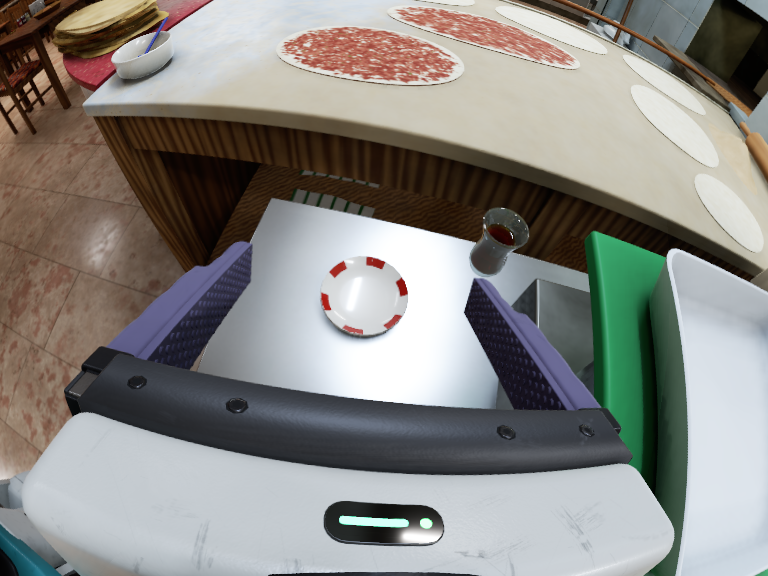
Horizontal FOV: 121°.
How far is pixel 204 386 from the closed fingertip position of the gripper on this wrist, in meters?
0.14

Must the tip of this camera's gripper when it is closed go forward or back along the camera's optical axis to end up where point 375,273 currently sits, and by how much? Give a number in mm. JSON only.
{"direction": "forward", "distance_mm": 236}

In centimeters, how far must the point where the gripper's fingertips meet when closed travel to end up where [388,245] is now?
27.0

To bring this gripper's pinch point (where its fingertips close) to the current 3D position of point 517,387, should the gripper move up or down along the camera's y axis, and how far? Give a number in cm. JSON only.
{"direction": "down", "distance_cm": 4.6}

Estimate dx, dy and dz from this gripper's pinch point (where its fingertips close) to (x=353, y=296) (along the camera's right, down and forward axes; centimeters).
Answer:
(-2.3, 1.5, 22.2)

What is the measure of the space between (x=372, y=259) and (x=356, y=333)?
9.9 cm

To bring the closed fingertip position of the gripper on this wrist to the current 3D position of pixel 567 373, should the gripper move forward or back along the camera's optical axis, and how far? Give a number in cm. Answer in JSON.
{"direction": "back", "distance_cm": 8.4}

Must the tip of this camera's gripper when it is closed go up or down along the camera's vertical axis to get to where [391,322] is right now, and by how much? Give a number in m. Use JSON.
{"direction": "down", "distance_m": 0.044}

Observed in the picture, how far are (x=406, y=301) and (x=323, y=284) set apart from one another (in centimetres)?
9.9

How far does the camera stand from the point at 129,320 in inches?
46.95

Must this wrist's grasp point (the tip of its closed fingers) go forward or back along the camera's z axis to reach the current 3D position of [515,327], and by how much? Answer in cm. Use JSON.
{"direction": "back", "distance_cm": 5.3}

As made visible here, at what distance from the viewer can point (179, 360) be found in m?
0.11

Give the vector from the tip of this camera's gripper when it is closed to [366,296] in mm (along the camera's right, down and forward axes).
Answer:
(-8, 15, 223)

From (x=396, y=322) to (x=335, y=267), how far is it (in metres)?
0.10

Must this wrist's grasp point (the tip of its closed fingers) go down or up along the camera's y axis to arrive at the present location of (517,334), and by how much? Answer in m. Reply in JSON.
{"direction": "down", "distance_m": 0.025}

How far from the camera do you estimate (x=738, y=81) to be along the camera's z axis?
1354 millimetres

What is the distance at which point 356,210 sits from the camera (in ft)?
4.01

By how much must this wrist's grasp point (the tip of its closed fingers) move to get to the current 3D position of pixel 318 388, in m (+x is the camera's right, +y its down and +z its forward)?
(-0.058, 0.113, 0.170)

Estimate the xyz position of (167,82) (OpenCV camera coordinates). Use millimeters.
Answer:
(-391, -371, 502)

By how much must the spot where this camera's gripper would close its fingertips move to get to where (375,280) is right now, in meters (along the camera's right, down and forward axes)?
(0.002, -0.004, 0.235)
